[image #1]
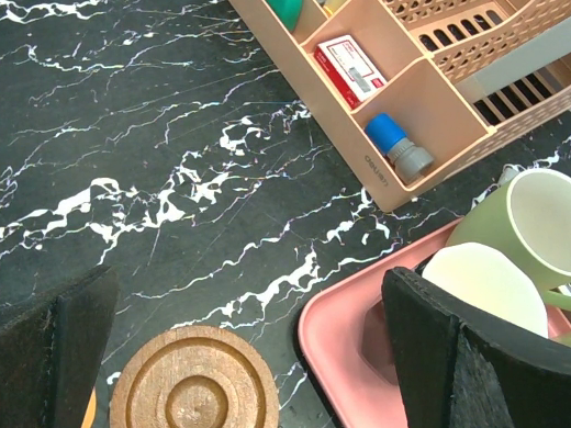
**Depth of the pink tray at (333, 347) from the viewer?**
354 mm

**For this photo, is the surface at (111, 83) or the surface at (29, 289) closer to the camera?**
the surface at (29, 289)

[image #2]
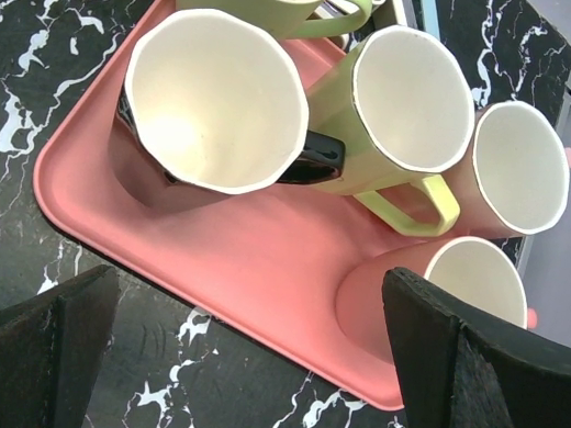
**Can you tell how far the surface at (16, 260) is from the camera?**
261 mm

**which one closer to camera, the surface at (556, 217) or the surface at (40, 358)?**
the surface at (40, 358)

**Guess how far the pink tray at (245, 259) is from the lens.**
319 mm

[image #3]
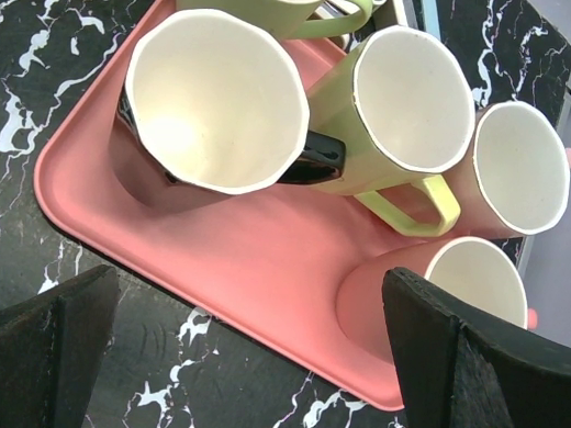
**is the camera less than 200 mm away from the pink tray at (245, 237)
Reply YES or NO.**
NO

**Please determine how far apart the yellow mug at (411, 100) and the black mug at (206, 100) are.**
128 mm

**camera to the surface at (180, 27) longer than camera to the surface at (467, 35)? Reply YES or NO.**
NO

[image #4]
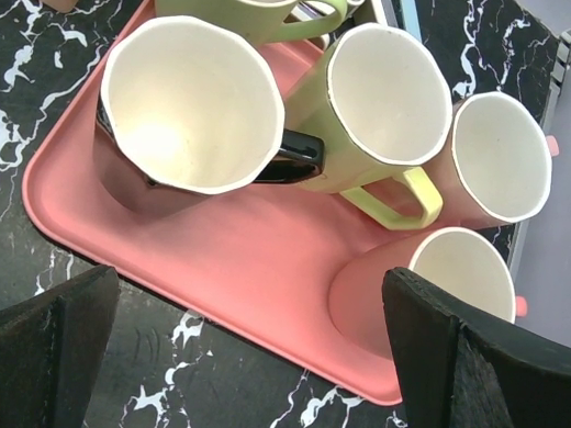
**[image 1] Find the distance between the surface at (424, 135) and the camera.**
420 mm

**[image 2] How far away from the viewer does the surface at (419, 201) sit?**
295 mm

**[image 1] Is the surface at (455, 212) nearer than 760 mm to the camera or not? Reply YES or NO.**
YES

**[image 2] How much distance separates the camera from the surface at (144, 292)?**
290 mm

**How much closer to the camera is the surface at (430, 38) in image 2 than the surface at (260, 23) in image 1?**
185 mm

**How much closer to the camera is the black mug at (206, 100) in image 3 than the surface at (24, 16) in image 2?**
63 mm

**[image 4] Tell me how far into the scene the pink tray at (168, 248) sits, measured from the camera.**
304 mm

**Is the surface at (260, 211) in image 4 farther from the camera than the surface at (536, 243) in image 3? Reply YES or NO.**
NO

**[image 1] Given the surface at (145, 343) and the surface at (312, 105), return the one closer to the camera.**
the surface at (145, 343)

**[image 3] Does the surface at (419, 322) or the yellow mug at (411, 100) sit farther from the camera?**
the yellow mug at (411, 100)

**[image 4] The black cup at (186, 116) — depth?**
282 mm

